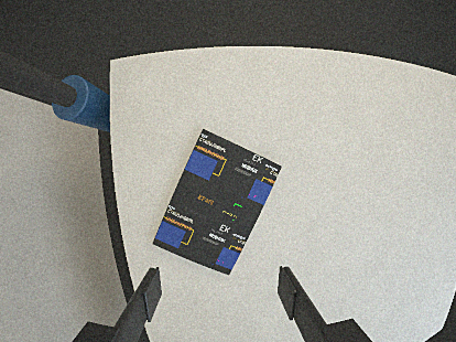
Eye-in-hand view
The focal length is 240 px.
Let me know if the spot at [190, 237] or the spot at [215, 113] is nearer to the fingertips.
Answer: spot at [190, 237]
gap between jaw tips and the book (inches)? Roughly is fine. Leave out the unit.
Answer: 11
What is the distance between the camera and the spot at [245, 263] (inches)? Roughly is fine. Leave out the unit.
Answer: 17
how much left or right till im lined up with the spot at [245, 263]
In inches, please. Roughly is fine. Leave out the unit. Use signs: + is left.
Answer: -2
